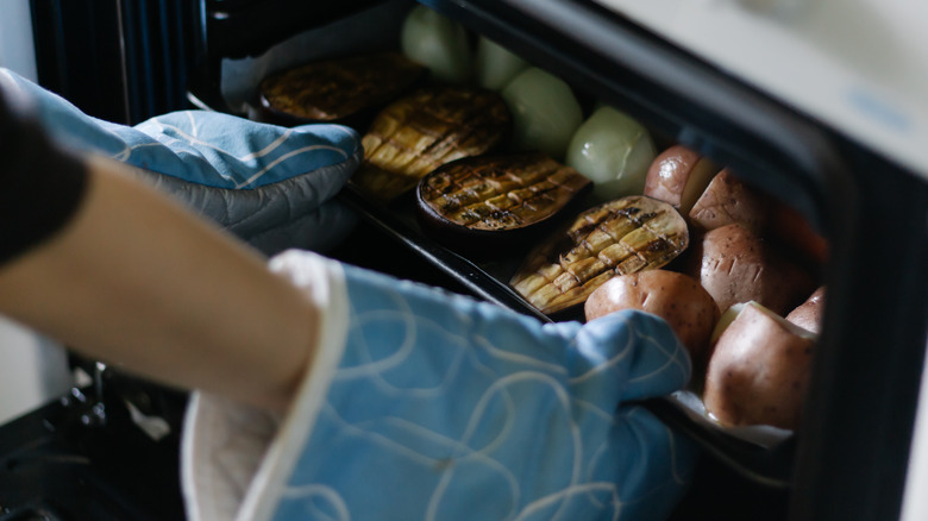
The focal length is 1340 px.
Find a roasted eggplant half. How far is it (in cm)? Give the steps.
Location: (600, 250)
Edge pixels: (516, 290), (678, 214)
Apparent size = √((678 − 516)² + (290 − 214)²) = 179 px
Physical size ≈ 11.8 cm
Distance = focal length × physical size ÷ apparent size = 1340 × 11.8 ÷ 179 = 88.3 cm
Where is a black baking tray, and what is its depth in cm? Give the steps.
Location: (499, 293)
Edge pixels: (345, 189), (788, 482)
Apparent size = √((788 − 345)² + (482 − 189)²) = 531 px
Physical size ≈ 34.1 cm
Distance = focal length × physical size ÷ apparent size = 1340 × 34.1 ÷ 531 = 86.1 cm
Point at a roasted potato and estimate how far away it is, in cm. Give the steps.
Location: (663, 305)
Edge pixels: (600, 286), (715, 322)
Apparent size = √((715 − 600)² + (322 − 286)²) = 121 px
Physical size ≈ 7.4 cm
Distance = focal length × physical size ÷ apparent size = 1340 × 7.4 ÷ 121 = 82.0 cm
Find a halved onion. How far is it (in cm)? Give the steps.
Location: (612, 154)
Edge pixels: (593, 113), (632, 194)
Apparent size = √((632 − 593)² + (194 − 113)²) = 90 px
Physical size ≈ 6.5 cm
Distance = focal length × physical size ÷ apparent size = 1340 × 6.5 ÷ 90 = 96.8 cm
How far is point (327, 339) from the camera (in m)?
0.607
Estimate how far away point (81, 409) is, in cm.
96.8
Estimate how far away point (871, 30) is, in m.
0.589
